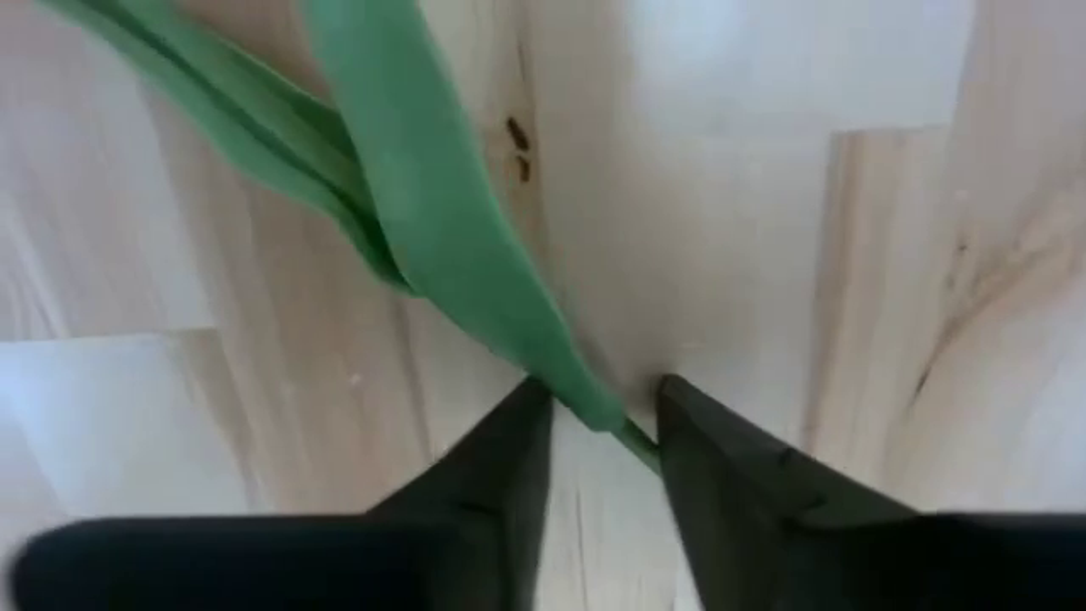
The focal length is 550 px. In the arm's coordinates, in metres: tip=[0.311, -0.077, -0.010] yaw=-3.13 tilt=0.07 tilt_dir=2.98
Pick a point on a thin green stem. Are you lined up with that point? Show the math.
Thin green stem: at (632, 437)
Where the gripper would land: (603, 401)
Error right in the image ~ 0.004 m
Error up in the image ~ -0.005 m
Image right, in the arm's axes = (cos(yaw), sin(yaw)) = (cos(-3.13), sin(-3.13)) = (-1.000, -0.012)
Image up, in the arm's axes = (-sin(yaw), cos(yaw)) = (0.012, -1.000)
Move = error right * image right + error up * image up = 0.004 * (-1.000, -0.012) + (-0.005) * (0.012, -1.000) = (-0.004, 0.005) m
Target = tip + move = (0.311, -0.077) + (-0.004, 0.005) = (0.307, -0.072) m
Length of the move = sqrt((-0.004)**2 + 0.005**2) = 0.006 m
Lined up (within 0.02 m)? 0.006 < 0.02, so yes
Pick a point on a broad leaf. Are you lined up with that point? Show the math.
Broad leaf: at (425, 202)
Where the gripper would land: (603, 401)
Error right in the image ~ -0.031 m
Error up in the image ~ 0.040 m
Image right, in the arm's axes = (cos(yaw), sin(yaw)) = (cos(-3.13), sin(-3.13)) = (-1.000, -0.012)
Image up, in the arm's axes = (-sin(yaw), cos(yaw)) = (0.012, -1.000)
Move = error right * image right + error up * image up = -0.031 * (-1.000, -0.012) + 0.040 * (0.012, -1.000) = (0.031, -0.040) m
Target = tip + move = (0.311, -0.077) + (0.031, -0.040) = (0.342, -0.117) m
Length of the move = sqrt(0.031**2 + (-0.040)**2) = 0.051 m
Lined up (within 0.02 m)? 0.051 >= 0.02, so no
